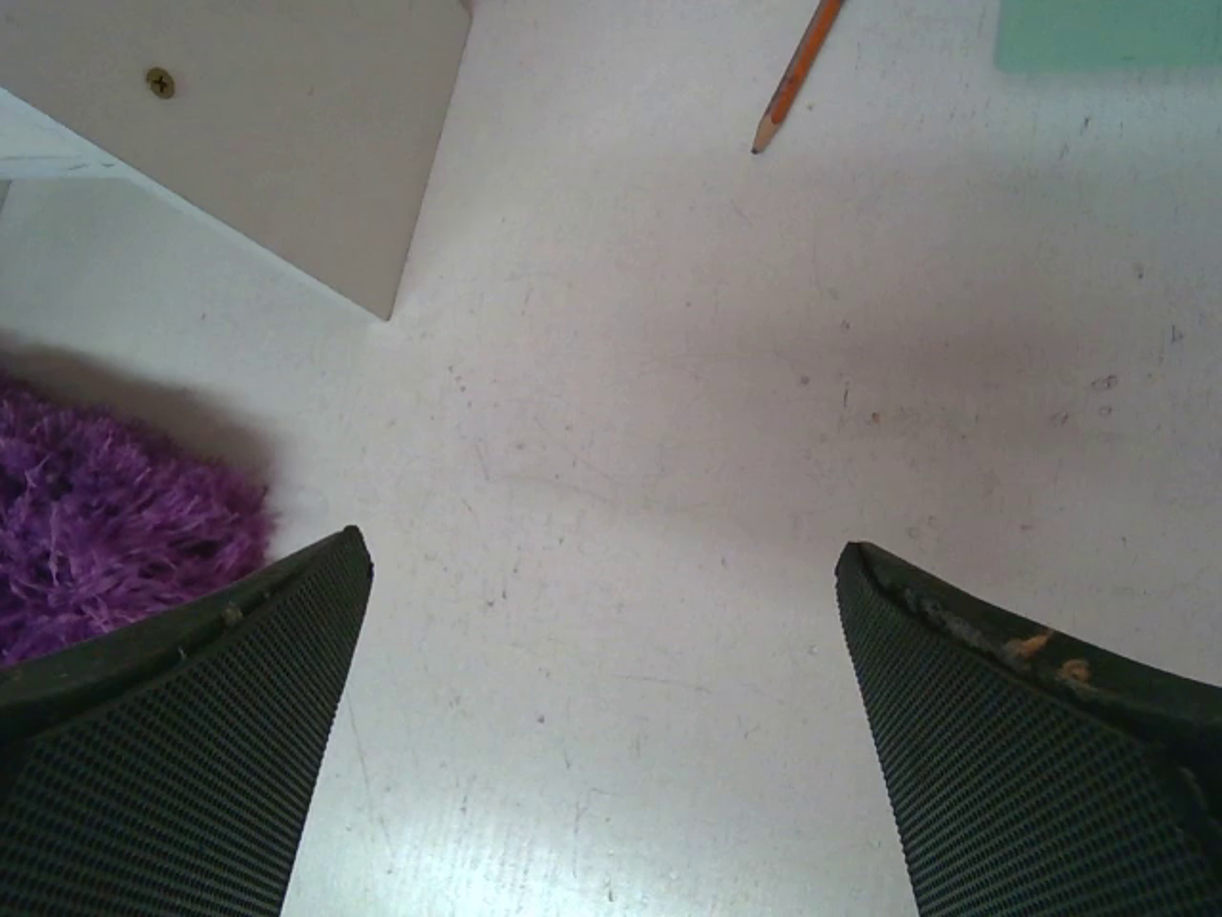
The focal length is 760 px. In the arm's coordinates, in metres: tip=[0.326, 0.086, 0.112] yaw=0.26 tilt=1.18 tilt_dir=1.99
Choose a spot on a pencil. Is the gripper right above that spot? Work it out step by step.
Pencil: pixel (800, 73)
Where the gripper would land: (723, 603)
Error right in the picture ≈ 0.037 m
Error up in the picture ≈ 0.184 m
Picture right, in the arm's axes = (cos(yaw), sin(yaw)) = (cos(0.26), sin(0.26)) = (0.966, 0.257)
Picture up, in the arm's axes = (-sin(yaw), cos(yaw)) = (-0.257, 0.966)
Move = error right × picture right + error up × picture up = 0.037 × (0.966, 0.257) + 0.184 × (-0.257, 0.966) = (-0.012, 0.187) m
Goal = tip + move = (0.326, 0.086) + (-0.012, 0.187) = (0.314, 0.273) m
Length of the move = √((-0.012)² + 0.187²) = 0.187 m
Lined up (within 0.02 m)? 0.187 ≥ 0.02, so no
